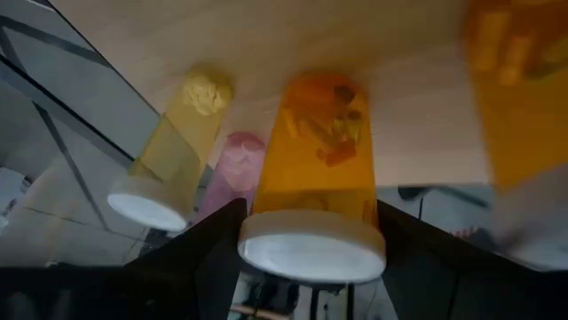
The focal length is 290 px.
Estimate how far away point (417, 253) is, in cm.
7.4
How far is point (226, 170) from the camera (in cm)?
13.8
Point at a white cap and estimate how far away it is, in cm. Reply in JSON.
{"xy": [312, 245], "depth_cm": 7.8}
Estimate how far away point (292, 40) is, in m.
0.10
